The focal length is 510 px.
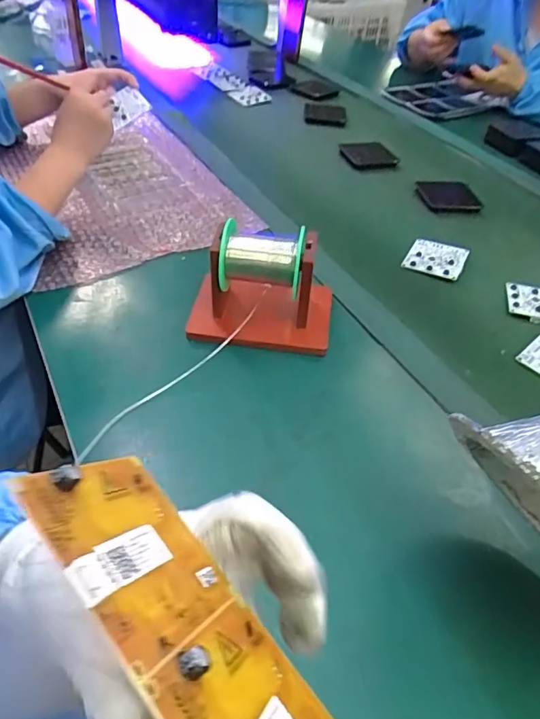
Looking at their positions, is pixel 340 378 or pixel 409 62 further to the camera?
pixel 409 62

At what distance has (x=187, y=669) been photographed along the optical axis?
146 millimetres

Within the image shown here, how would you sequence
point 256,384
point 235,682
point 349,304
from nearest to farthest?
point 235,682 → point 256,384 → point 349,304

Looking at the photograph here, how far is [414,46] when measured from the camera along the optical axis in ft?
4.077

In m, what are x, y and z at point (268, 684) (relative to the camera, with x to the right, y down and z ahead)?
(-0.001, 0.109, 0.170)

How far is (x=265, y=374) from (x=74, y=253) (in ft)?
0.953

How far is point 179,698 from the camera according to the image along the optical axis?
14.0 cm

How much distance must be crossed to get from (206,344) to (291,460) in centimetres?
14.8

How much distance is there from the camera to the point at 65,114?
24.01 inches

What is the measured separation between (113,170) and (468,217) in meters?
0.517

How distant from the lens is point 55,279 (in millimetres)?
556

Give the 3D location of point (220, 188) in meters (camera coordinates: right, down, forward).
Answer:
(-0.071, -0.242, 0.716)

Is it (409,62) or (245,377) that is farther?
(409,62)

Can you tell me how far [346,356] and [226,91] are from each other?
33.70 inches

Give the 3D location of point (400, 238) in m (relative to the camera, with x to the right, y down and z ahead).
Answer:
(0.174, -0.160, 0.674)

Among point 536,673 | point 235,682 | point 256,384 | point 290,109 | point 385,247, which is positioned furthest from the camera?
point 290,109

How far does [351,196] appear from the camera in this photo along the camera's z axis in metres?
0.773

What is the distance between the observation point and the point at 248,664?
0.559 feet

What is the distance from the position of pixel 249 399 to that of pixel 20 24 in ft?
5.107

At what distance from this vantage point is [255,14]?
1969 mm

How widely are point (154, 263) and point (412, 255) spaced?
12.44 inches

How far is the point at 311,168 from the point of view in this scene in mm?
906

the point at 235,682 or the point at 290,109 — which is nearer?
the point at 235,682
